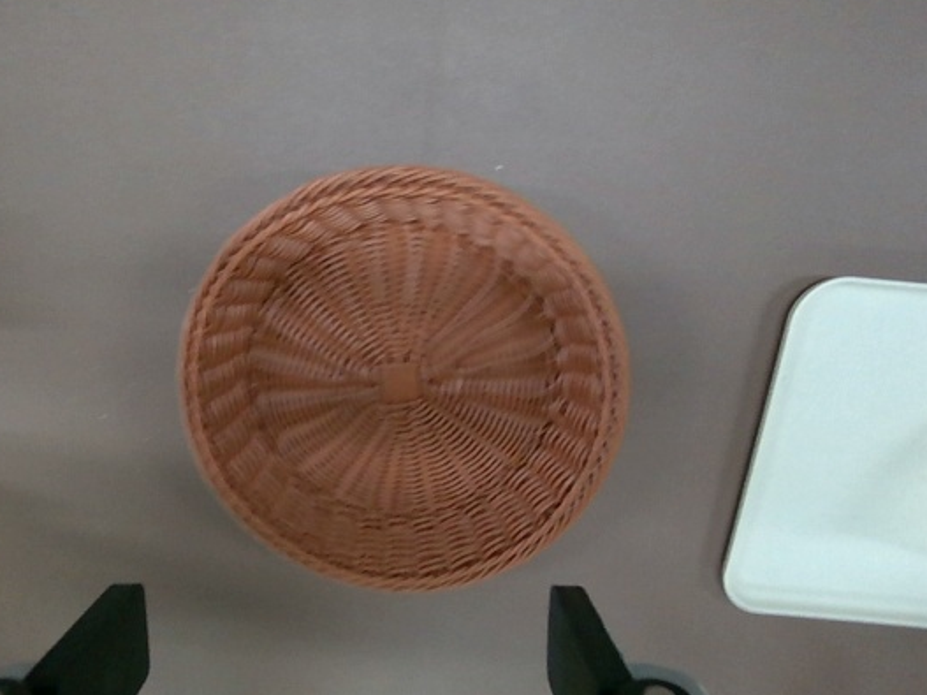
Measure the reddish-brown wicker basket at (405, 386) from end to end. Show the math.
True size ≈ 28.7 cm
Endpoints: (182, 378), (627, 378)
Apparent size = 627 - 182 = 445 px
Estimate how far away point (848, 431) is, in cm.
49.6
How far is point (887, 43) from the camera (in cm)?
42.2
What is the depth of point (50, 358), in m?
0.507
